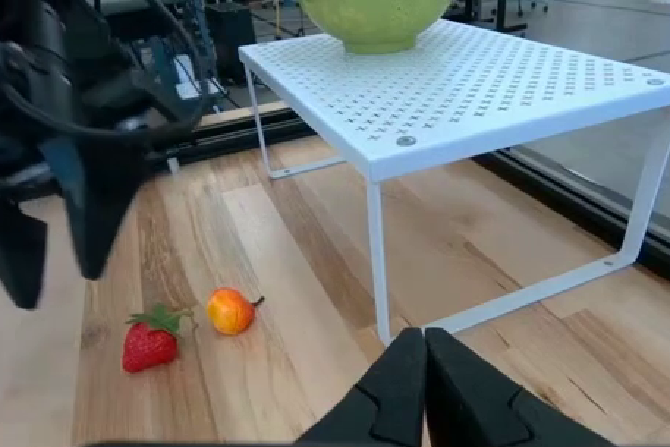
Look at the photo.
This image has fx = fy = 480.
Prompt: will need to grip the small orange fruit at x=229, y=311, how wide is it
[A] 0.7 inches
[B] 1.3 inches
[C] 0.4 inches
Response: [B] 1.3 inches

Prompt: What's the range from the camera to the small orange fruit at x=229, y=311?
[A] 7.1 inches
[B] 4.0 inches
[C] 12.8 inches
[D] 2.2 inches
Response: [C] 12.8 inches

